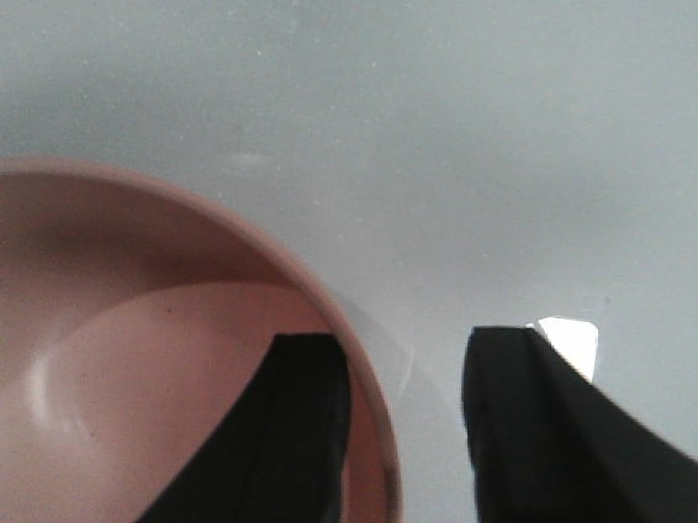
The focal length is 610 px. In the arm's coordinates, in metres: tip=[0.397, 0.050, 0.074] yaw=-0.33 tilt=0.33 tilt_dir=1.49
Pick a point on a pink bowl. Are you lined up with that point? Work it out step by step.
Pink bowl: at (146, 301)
Spot straight below the gripper: (421, 315)
Gap right in the image ≈ -0.073 m
Gap up in the image ≈ 0.008 m
Image right, in the arm's axes = (cos(yaw), sin(yaw)) = (cos(-0.33), sin(-0.33)) = (0.946, -0.324)
Image up, in the arm's axes = (-sin(yaw), cos(yaw)) = (0.324, 0.946)
Move = gap right × image right + gap up × image up = -0.073 × (0.946, -0.324) + 0.008 × (0.324, 0.946) = (-0.066, 0.031) m
Target = tip + move = (0.397, 0.050) + (-0.066, 0.031) = (0.331, 0.081) m
Distance to move = √((-0.066)² + 0.031²) = 0.073 m
Lined up (within 0.02 m)? 0.073 ≥ 0.02, so no
